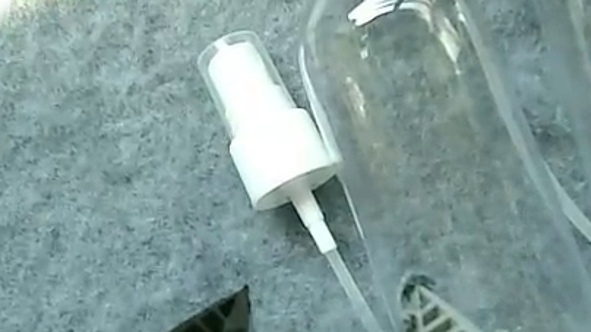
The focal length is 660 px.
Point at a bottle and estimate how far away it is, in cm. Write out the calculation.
Pixel: (449, 193)
Opposite edges: (346, 189), (521, 118)
Size in the image = sqrt((521 - 346)^2 + (189 - 118)^2) = 189 px
Physical size ≈ 4.6 cm
Distance from the camera = focal length * physical size / size in the image = 660 * 4.6 / 189 = 16.1 cm
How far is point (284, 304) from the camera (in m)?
0.172
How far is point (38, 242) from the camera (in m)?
0.189
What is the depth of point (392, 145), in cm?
16.7
